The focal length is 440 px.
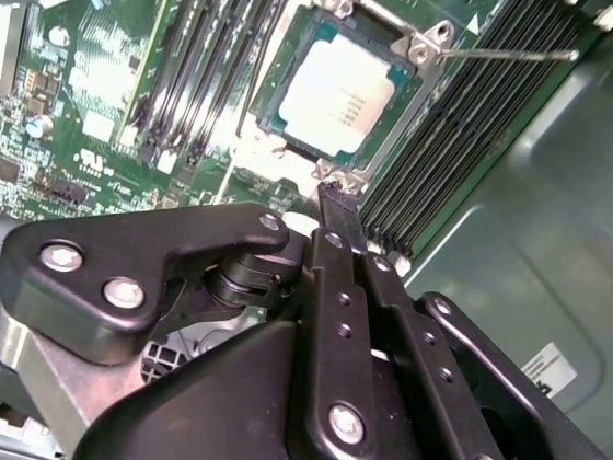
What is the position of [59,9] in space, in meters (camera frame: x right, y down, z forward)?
(-0.106, -0.095, 0.183)

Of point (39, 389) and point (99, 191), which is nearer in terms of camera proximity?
point (39, 389)

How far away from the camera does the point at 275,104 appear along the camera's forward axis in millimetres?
203

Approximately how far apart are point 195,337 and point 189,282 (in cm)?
21.1

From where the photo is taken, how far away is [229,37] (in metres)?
0.189

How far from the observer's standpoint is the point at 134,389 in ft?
0.228

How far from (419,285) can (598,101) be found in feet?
0.399

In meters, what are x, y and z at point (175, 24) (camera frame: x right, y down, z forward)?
(-0.056, -0.087, 0.183)

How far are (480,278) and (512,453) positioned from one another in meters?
0.118

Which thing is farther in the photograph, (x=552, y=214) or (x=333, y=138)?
(x=333, y=138)

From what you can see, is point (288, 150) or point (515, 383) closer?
point (515, 383)

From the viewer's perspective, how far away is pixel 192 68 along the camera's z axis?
19.4 centimetres

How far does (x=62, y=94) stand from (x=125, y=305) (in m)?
0.175

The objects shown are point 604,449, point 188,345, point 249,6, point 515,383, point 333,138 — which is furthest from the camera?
point 188,345

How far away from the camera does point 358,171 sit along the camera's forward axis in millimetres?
224

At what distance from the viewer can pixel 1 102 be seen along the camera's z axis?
20.2 centimetres

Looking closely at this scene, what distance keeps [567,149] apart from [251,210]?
0.505ft

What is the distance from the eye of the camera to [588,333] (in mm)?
147

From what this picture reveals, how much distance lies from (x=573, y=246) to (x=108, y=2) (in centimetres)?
21.4

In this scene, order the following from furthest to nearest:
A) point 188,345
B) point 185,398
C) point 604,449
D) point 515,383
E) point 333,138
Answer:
1. point 188,345
2. point 333,138
3. point 604,449
4. point 515,383
5. point 185,398

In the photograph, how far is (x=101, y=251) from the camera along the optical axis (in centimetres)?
7.7

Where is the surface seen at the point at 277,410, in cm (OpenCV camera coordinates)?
(-0.5, 2.9, 6.9)

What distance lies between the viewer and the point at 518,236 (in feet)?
0.643
